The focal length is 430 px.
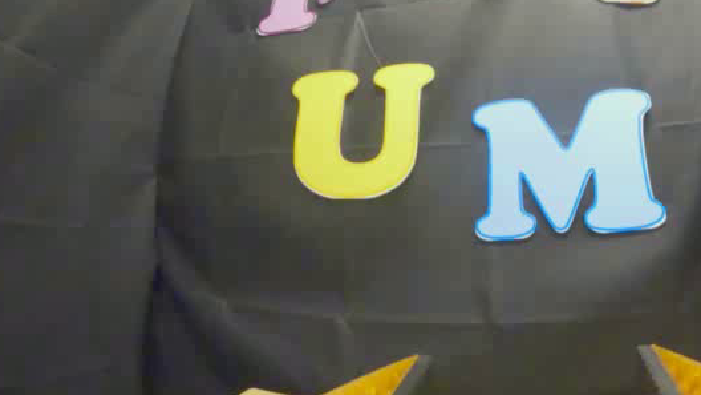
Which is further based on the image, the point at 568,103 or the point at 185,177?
the point at 185,177

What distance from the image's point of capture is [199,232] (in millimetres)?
1121

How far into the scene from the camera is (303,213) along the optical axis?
100.4 cm

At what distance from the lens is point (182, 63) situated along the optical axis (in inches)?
48.49

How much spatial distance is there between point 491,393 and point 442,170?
0.564 m

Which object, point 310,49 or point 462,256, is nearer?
point 462,256

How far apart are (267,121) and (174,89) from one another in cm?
41.7

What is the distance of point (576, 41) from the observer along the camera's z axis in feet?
2.661

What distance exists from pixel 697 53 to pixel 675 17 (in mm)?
121

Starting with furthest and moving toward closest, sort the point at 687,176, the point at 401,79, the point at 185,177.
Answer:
the point at 185,177, the point at 401,79, the point at 687,176

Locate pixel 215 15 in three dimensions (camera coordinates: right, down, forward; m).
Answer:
(-0.492, -0.610, 1.213)

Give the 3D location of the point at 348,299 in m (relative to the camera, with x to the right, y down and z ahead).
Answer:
(-0.017, 0.256, 0.941)

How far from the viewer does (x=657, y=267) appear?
0.692 meters

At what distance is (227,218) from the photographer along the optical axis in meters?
1.087

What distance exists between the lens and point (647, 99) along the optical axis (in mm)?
725

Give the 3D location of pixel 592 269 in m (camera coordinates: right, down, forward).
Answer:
(0.477, 0.177, 0.748)

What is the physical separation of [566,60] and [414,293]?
0.684 m

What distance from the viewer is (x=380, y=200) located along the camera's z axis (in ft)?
3.073

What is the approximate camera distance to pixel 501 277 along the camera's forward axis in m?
0.823

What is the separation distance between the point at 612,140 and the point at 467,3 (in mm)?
522

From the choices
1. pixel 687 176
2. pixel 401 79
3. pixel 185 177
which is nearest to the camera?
pixel 687 176

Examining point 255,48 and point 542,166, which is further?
point 255,48

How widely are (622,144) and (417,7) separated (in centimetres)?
63.0
